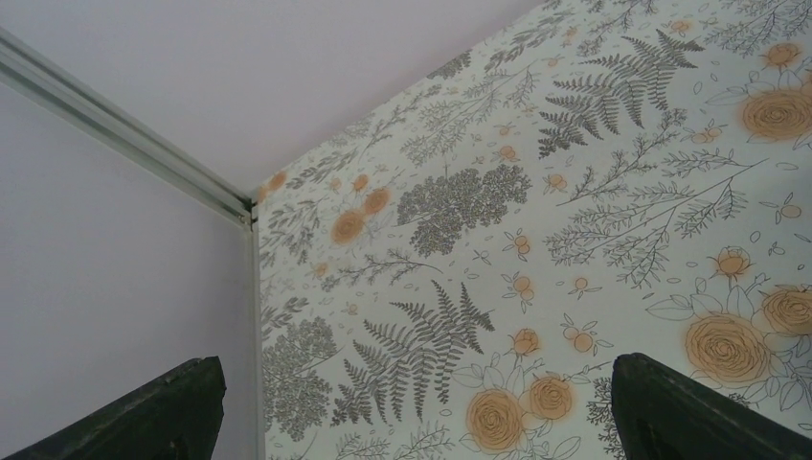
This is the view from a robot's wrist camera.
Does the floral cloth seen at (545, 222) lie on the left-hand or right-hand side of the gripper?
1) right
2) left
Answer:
1) right
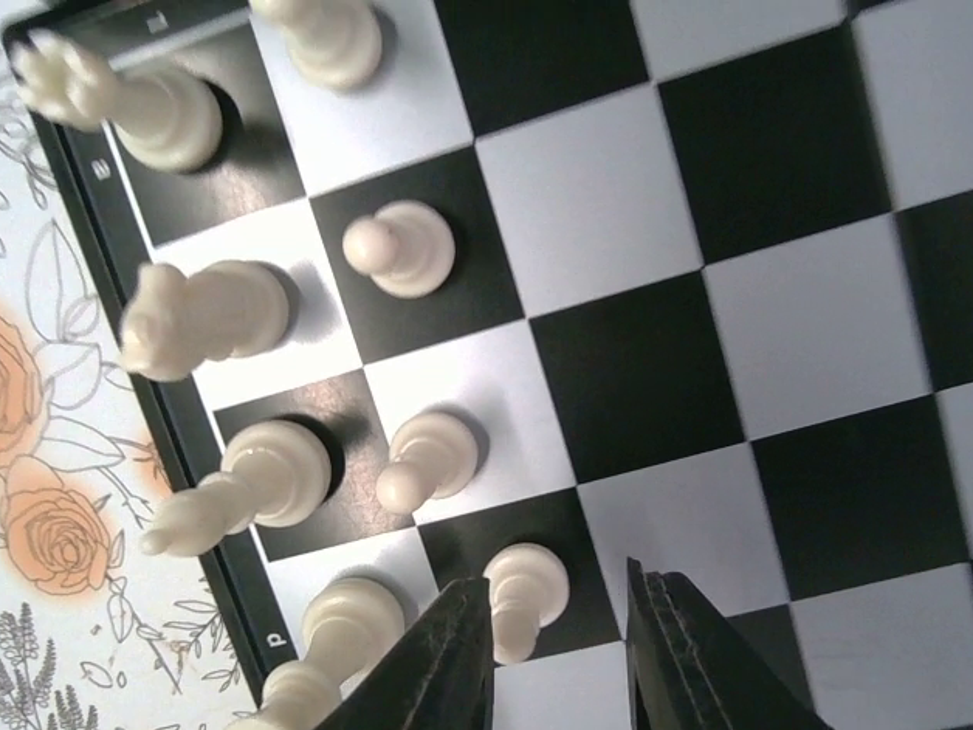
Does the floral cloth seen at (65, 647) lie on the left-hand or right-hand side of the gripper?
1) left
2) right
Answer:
1) left
